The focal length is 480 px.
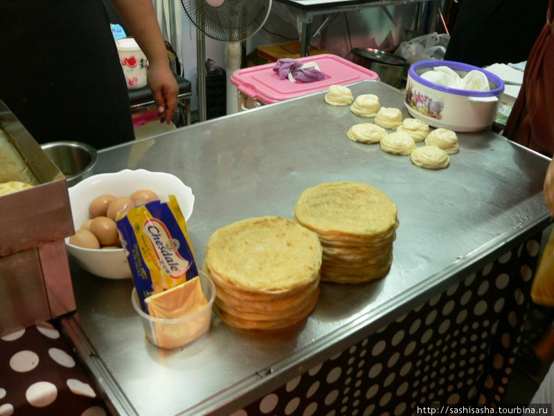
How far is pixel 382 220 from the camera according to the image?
96 cm

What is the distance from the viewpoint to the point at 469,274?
1.05 m

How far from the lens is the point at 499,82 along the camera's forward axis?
160 cm

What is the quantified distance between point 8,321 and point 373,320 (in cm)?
62

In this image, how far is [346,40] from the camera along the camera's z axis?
4.29m

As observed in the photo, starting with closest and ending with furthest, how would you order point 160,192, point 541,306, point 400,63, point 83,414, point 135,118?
1. point 83,414
2. point 160,192
3. point 541,306
4. point 135,118
5. point 400,63

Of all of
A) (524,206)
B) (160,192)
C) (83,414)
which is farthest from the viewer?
(524,206)

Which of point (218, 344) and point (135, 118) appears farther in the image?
point (135, 118)

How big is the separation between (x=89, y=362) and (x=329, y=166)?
33.4 inches

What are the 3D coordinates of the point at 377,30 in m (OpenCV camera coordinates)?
(0.94, -1.65, 4.45)

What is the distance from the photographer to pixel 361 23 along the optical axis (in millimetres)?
4305

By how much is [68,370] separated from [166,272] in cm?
22

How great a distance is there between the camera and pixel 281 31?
398 centimetres

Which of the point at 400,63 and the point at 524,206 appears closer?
the point at 524,206

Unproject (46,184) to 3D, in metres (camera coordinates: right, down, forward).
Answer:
(-0.33, -0.03, 0.69)

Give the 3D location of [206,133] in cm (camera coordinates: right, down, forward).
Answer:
(-22, -23, 149)

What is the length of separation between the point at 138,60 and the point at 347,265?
7.02 feet

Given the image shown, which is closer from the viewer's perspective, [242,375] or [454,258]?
[242,375]

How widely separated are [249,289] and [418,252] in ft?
1.51

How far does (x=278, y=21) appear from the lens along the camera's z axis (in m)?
3.92

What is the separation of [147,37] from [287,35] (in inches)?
105

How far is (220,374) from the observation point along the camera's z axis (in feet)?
2.52

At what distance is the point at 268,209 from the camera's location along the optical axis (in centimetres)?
117
